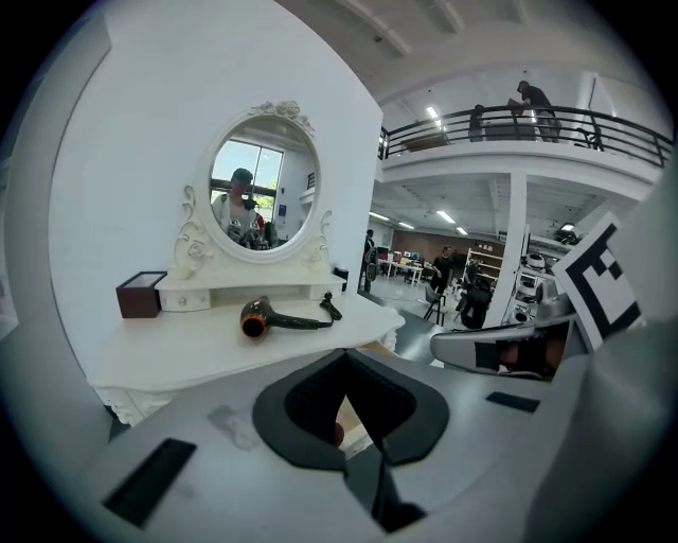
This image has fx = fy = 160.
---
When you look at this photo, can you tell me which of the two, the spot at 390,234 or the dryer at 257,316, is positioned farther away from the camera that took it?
spot at 390,234
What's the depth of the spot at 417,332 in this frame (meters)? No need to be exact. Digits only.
2.0
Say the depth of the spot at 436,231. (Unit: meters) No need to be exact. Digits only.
4.8
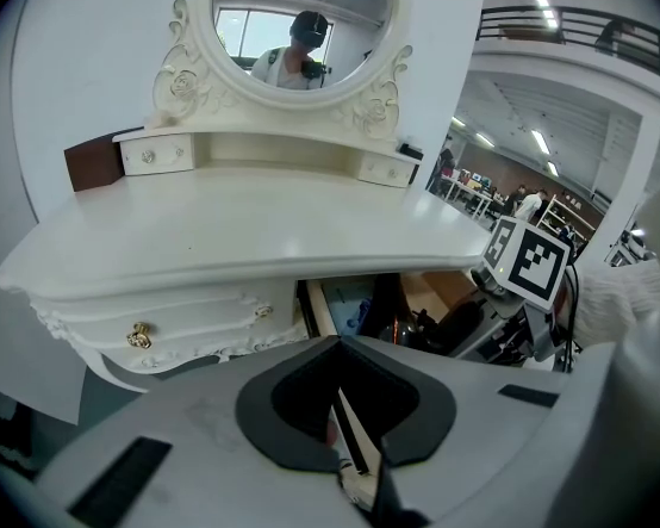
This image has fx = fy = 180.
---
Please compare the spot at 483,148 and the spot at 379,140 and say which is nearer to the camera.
spot at 379,140
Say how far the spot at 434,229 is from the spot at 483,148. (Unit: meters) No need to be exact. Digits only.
5.2
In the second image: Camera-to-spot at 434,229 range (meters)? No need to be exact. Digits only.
0.3
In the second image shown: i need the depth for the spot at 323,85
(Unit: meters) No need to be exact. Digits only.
0.3
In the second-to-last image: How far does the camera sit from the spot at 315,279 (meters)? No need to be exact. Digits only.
0.7
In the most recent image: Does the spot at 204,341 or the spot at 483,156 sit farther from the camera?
spot at 483,156
